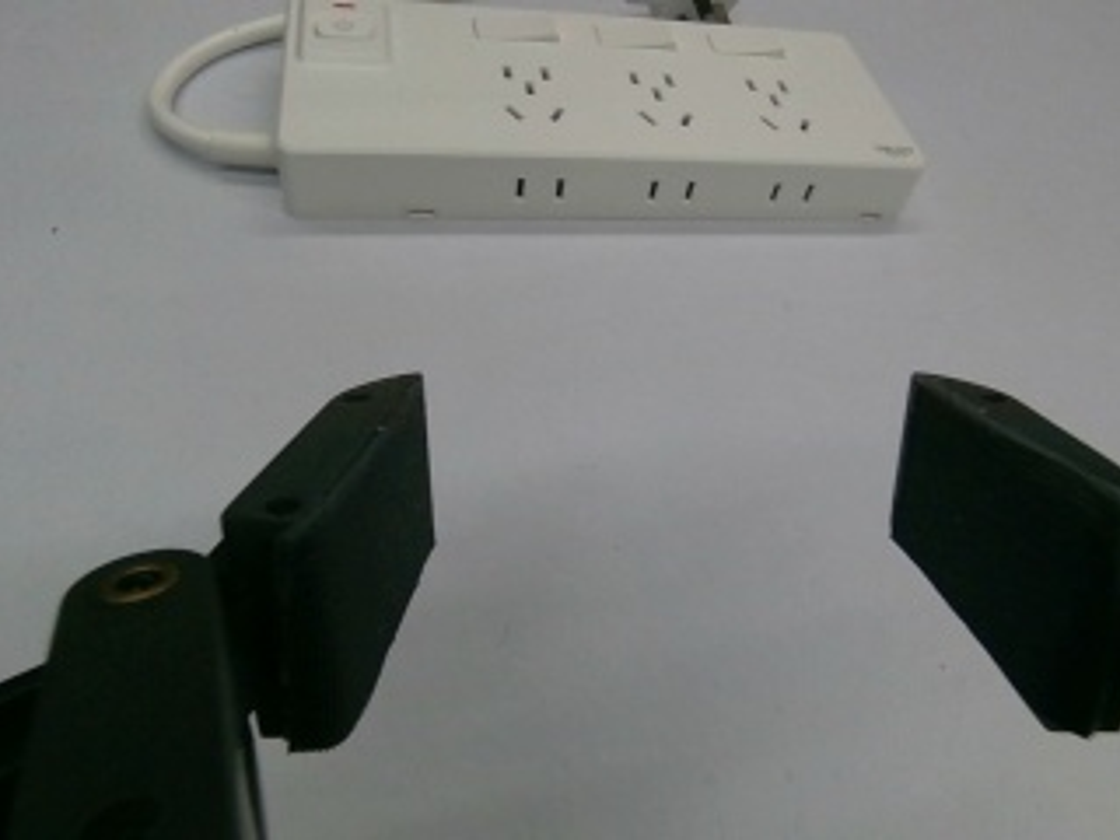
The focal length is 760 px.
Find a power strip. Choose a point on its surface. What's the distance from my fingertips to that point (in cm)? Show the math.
Where the fingertips would meet: at (684, 434), depth ≈ 11.2 cm
Power strip: at (470, 113), depth ≈ 23.7 cm
Forward = object depth - fingertip depth = 23.7 - 11.2 = 12.5 cm
Right of the fingertips ≈ -5.5 cm
Down from the fingertips ≈ -9.8 cm
Straight-line distance = √(forward² + right² + down²) = √(12.5² + (-5.5)² + (-9.8)²) = 16.8 cm
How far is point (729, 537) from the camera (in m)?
0.193
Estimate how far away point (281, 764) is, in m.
0.147
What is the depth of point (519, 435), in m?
0.200
